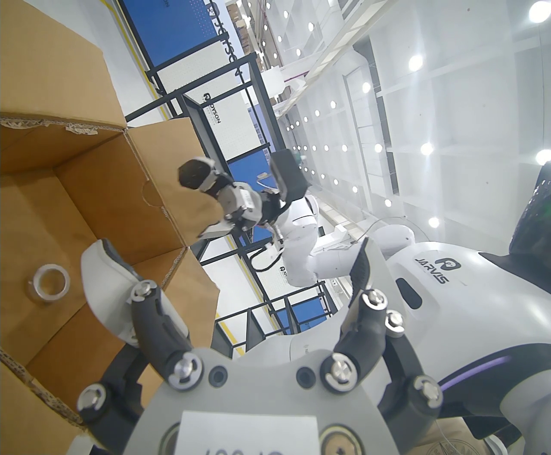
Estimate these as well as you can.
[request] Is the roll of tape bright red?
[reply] No, it's white.
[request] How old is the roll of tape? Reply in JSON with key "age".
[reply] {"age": "can't tell from the photo"}
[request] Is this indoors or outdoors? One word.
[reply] Indoors
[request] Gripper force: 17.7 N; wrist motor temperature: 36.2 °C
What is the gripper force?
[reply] The gripper force is 17.7 N.
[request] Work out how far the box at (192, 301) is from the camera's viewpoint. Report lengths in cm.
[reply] approx. 33 centimeters
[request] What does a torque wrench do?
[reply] It tightens a bolt or nut to a set torque.
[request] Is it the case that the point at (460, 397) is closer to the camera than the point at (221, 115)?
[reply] yes
